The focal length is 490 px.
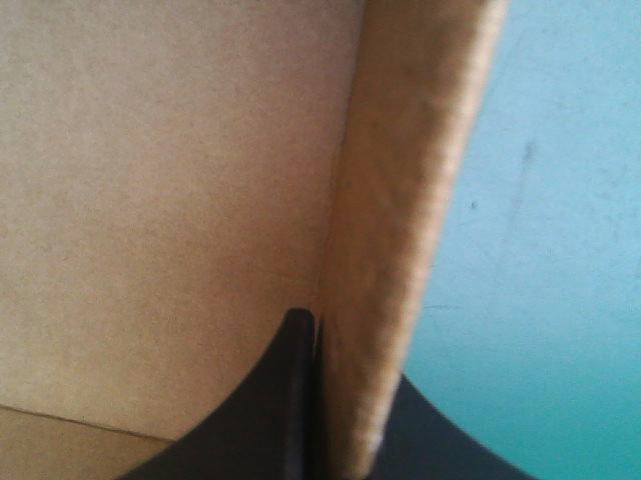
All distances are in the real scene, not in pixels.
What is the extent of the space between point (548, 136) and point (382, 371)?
201 mm

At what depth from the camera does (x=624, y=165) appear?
0.807 ft

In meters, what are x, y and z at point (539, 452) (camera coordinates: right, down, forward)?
(0.114, 0.122, 0.258)

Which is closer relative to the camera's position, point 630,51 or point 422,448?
point 422,448

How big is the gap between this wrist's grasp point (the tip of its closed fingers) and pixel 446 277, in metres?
0.137

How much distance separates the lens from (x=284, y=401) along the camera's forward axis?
79 mm

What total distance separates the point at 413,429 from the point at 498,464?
13 mm

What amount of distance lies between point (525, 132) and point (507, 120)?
1.1 cm

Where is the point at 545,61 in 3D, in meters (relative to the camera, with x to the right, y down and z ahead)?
(0.108, -0.074, 0.239)

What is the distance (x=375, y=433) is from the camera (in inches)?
2.78

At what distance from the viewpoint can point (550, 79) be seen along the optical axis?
24.0cm

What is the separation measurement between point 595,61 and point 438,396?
18.2 centimetres

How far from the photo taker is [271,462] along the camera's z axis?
0.062 m

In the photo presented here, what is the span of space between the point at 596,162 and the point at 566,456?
0.499 ft

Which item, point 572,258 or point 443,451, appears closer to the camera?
point 443,451

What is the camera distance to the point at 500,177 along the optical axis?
0.242 meters

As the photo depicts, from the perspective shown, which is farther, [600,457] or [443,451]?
[600,457]

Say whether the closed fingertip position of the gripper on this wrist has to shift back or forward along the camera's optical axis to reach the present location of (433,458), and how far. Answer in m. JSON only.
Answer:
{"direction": "back", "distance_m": 0.058}

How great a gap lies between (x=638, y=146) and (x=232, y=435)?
253mm

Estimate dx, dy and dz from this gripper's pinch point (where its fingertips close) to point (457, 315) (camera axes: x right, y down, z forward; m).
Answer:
(0.067, 0.017, 0.125)

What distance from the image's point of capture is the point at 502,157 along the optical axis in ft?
0.791

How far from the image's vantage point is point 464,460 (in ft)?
0.208

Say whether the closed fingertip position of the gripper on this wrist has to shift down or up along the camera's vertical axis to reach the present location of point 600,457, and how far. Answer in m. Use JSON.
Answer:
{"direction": "down", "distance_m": 0.094}

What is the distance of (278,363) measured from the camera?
0.092m

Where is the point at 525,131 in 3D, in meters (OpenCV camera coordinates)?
(0.100, -0.042, 0.242)
